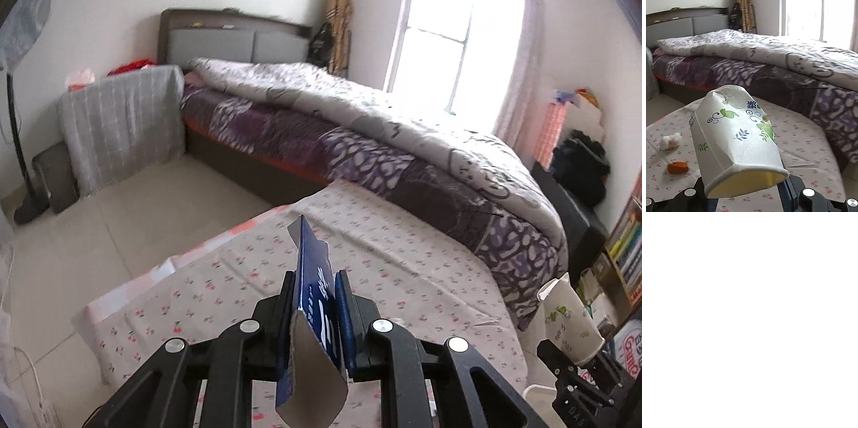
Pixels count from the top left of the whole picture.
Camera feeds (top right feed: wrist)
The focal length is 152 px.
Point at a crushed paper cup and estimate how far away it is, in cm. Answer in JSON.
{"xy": [737, 143], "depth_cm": 7.3}
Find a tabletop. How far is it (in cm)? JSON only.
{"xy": [799, 138], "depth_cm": 39.9}
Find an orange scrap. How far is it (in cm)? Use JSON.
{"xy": [678, 167], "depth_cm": 31.3}
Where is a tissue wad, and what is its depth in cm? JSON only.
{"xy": [670, 140], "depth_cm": 36.3}
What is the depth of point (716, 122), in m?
0.082
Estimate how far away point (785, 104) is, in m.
0.532
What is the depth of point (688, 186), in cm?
29.3
